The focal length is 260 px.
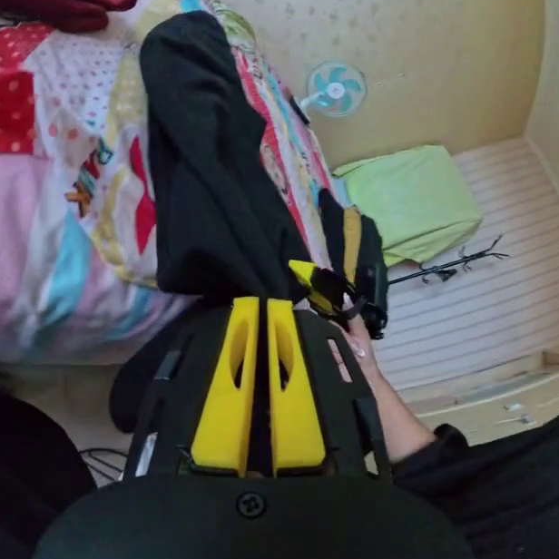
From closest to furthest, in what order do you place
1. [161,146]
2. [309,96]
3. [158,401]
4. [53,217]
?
[158,401], [53,217], [161,146], [309,96]

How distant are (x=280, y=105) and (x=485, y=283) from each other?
87.67 inches

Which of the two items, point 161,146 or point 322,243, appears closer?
point 161,146

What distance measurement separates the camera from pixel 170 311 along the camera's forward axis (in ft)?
0.78

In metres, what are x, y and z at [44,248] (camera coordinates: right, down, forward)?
(-0.160, -0.026, 0.130)

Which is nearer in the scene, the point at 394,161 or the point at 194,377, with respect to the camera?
the point at 194,377

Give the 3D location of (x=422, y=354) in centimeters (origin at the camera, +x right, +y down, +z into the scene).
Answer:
(134.1, 66.3, 211.8)

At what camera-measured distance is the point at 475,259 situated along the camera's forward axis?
1952mm

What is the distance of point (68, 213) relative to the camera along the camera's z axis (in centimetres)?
14.4

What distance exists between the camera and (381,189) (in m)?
2.14

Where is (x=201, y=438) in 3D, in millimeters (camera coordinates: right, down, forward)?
(-21, 43, 59)

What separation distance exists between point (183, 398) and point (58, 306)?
15.9cm

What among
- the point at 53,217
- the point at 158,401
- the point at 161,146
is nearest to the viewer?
the point at 158,401

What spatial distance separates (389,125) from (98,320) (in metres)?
2.42

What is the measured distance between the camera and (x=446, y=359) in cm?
200.6

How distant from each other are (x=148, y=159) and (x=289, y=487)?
0.981 ft

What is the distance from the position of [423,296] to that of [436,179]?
3.530 feet

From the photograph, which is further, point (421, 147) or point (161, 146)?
point (421, 147)

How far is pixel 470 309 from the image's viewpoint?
6.472 feet

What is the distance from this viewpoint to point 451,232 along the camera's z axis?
1.92 metres

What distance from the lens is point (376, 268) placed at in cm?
84.9

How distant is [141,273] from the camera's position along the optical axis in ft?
0.65

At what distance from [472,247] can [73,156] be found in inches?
105.31
